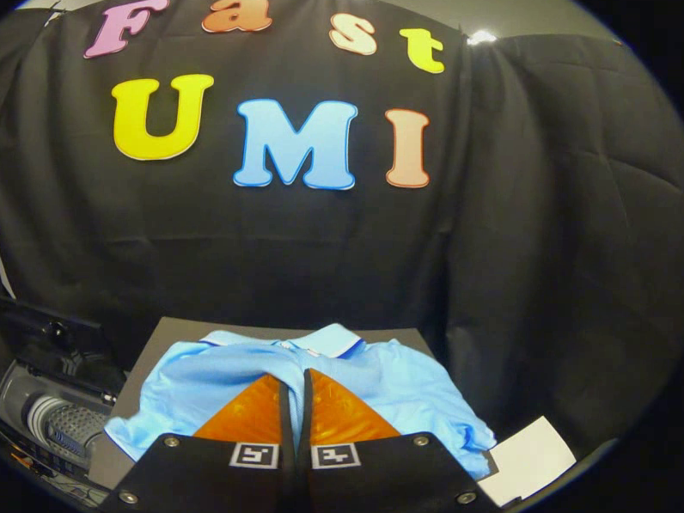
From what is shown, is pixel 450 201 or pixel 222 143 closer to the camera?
pixel 222 143

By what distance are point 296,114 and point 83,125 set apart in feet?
2.17

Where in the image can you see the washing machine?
(60,430)

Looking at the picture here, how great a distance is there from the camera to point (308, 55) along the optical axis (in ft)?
2.08

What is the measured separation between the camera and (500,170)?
821 millimetres

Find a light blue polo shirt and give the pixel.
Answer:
(400, 387)

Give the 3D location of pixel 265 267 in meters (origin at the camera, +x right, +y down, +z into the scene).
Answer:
(-0.235, 0.040, 0.851)

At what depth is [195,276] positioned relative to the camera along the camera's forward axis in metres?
0.79

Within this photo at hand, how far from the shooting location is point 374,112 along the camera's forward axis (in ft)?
2.52

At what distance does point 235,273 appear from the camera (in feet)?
2.71

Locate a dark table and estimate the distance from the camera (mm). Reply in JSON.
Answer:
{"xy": [159, 345], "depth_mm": 270}

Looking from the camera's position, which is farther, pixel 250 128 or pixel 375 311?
pixel 375 311

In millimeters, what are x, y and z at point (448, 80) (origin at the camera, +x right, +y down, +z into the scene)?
(444, -759, 812)

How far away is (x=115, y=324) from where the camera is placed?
0.71 metres

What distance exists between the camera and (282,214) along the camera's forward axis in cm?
80.6

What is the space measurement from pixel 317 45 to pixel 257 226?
697 millimetres

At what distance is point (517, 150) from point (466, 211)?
1.084ft

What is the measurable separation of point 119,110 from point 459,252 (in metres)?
1.25

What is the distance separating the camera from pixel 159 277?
74.2 centimetres
